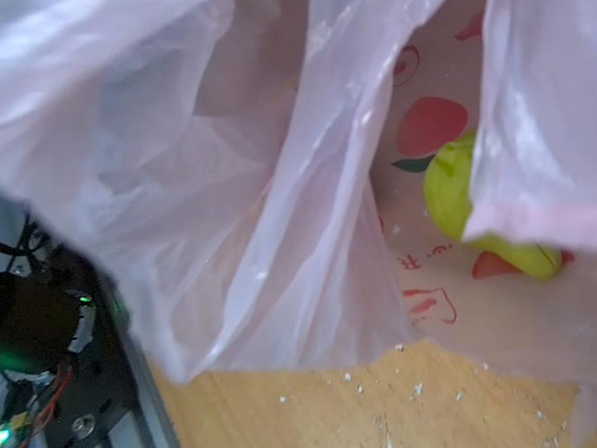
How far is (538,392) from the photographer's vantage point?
0.220 m

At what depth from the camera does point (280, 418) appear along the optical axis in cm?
31.4

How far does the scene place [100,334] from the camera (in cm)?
43.8

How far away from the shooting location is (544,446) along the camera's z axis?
209mm

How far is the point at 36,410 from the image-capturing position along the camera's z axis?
42.2 cm

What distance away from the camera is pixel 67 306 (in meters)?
0.437

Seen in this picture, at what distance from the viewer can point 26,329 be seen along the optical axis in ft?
1.345

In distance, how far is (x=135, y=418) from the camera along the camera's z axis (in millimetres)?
386

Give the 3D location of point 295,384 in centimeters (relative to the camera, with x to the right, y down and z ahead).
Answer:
(0.1, 9.9, 31.8)

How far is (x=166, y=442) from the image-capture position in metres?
0.361

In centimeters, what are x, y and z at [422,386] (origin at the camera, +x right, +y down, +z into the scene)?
(7.3, 9.0, 26.2)

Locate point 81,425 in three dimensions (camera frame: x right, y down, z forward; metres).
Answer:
(-0.147, 0.137, 0.393)
